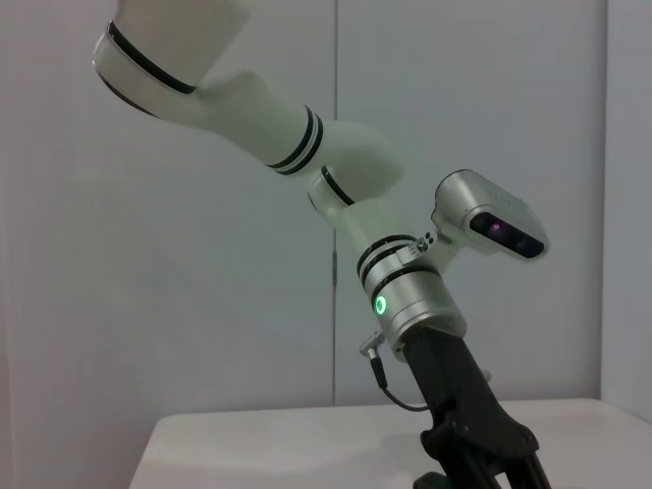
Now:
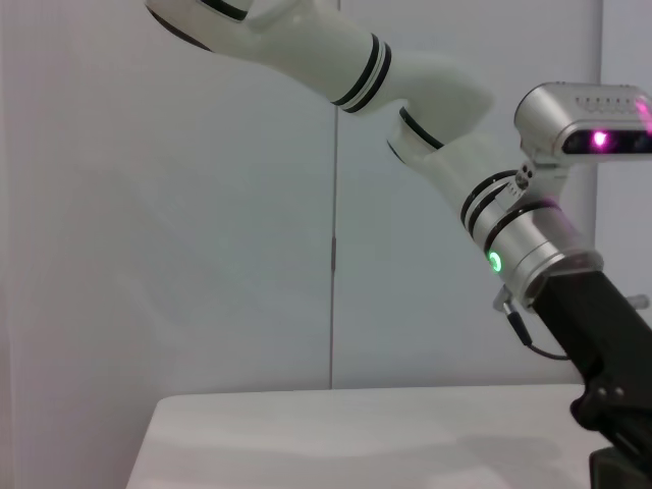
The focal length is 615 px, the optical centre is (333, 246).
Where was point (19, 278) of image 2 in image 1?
[19, 295]
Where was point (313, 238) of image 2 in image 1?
[314, 254]
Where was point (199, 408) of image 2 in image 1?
[198, 426]
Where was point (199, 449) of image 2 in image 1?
[195, 471]
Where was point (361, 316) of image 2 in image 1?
[364, 332]
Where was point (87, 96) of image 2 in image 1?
[86, 112]
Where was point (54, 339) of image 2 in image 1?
[54, 356]
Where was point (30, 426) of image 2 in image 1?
[30, 443]
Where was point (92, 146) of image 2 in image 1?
[91, 162]
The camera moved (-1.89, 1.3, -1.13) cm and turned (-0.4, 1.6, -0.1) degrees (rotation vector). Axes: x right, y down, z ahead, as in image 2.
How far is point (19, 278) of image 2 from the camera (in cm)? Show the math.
Match in image 1: (19, 295)
Lens distortion: small
Corrected for the turn = (19, 295) rotated by (0.4, -1.6, 0.1) degrees = (-3, 291)
Shift in x = -3 - 19 = -22 px
Pixels from centre = -3 - 333 = -336 px
Depth = (focal length * move right - pixels from centre * move ahead) / shift = (615 * (-1.89) - (-336) * (-1.13)) / (-22) = (-1162.35 - 379.68) / (-22) = -1542.03 / (-22) = 70.1 cm
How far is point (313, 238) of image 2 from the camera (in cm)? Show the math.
Match in image 1: (314, 254)
Lens distortion: small
Corrected for the turn = (314, 254) rotated by (0.4, -1.6, 0.1) degrees = (297, 250)
Shift in x = 297 - 313 = -16 px
Pixels from centre = 297 - 333 = -36 px
Depth = (focal length * move right - pixels from centre * move ahead) / shift = (615 * (-1.89) - (-36) * (-1.13)) / (-16) = (-1162.35 - 40.68) / (-16) = -1203.03 / (-16) = 75.2 cm
